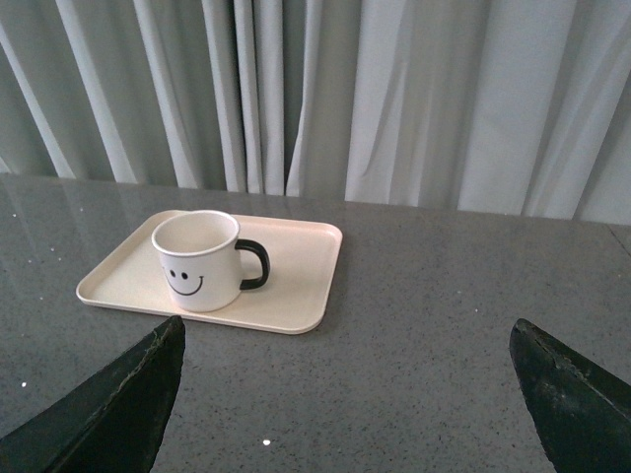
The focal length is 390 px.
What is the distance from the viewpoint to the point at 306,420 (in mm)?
338

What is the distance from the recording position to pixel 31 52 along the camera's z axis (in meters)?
0.661

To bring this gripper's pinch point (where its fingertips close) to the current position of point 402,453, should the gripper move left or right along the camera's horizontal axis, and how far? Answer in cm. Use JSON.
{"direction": "right", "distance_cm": 6.2}

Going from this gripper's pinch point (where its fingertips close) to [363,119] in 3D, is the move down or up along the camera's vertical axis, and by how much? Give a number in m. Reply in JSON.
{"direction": "up", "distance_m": 0.205}

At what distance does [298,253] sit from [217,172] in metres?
0.289

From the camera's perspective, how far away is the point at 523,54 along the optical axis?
0.495m

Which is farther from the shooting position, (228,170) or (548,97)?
(228,170)

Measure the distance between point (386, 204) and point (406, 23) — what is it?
28.1 centimetres

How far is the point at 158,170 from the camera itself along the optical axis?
0.766 meters

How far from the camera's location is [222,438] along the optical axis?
32.4 cm

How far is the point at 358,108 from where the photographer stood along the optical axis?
0.585m

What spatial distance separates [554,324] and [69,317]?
1.796 ft

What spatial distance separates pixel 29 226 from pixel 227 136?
0.349m

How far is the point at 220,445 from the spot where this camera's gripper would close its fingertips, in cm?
27.5

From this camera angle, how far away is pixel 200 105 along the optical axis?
67.5cm

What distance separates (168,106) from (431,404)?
59.1 centimetres

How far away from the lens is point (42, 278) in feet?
1.669

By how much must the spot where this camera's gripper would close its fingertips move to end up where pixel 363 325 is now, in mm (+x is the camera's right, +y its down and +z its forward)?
(45, 71, 332)

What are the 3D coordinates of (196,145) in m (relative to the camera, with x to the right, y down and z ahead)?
(-0.216, -0.174, 0.711)

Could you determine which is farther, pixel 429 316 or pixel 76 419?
pixel 429 316

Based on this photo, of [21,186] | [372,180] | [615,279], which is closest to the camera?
[615,279]

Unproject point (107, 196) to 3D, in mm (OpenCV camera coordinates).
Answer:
(-381, -82, 716)

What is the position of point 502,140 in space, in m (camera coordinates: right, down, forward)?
(0.270, -0.146, 0.565)

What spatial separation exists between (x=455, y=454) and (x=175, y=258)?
0.309 meters

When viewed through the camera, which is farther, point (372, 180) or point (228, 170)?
point (228, 170)

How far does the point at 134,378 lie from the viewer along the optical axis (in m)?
0.075

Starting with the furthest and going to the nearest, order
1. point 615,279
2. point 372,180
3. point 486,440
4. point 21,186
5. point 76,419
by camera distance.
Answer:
point 21,186
point 372,180
point 615,279
point 486,440
point 76,419
